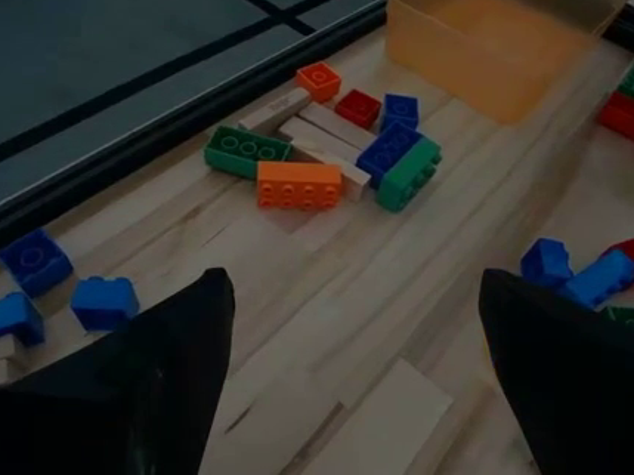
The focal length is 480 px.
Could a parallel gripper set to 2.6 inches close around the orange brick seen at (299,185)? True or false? True
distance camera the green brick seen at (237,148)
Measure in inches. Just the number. 15.5
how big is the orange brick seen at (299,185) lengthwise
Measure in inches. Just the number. 2.5
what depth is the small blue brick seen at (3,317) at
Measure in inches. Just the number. 10.8
